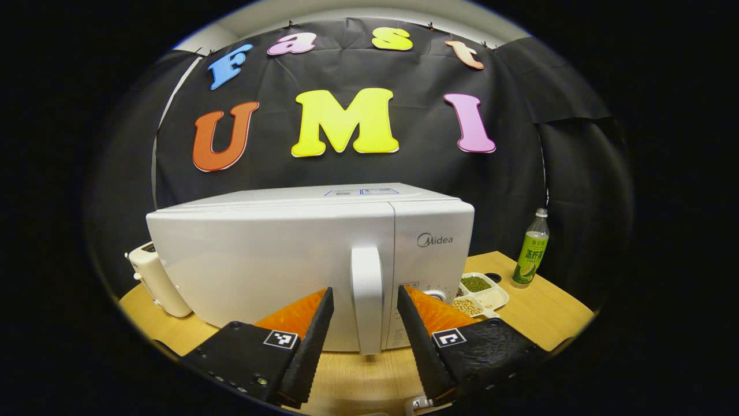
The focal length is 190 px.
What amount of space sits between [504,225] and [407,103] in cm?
61.8

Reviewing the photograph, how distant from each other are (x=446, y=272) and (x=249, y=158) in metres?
0.634

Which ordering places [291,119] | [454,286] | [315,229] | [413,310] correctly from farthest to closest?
[291,119] > [454,286] > [315,229] > [413,310]

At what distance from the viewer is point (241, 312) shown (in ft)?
0.459

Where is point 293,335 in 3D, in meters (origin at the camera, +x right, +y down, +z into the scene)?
(-0.039, 0.074, 0.069)

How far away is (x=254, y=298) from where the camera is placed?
0.448ft

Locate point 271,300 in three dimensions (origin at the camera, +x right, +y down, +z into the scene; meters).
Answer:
(-0.091, 0.095, 0.137)

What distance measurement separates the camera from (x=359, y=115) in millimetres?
537

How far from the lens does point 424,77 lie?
51.8cm

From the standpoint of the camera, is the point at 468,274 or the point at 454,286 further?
the point at 468,274

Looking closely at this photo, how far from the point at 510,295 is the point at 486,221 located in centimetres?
37.4

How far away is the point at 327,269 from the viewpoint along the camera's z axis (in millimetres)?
134

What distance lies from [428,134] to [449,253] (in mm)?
553

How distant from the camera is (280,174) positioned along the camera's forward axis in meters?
0.528

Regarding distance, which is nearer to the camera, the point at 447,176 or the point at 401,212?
the point at 401,212

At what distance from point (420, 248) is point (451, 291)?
70mm

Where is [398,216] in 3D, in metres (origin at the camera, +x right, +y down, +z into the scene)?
(0.022, 0.005, 0.130)

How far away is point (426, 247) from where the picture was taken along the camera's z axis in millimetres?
135

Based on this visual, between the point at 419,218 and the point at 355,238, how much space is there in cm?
4.9

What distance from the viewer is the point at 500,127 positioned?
0.530m

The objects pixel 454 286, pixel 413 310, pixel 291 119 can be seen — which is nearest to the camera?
pixel 413 310

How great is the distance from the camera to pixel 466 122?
54.1 cm
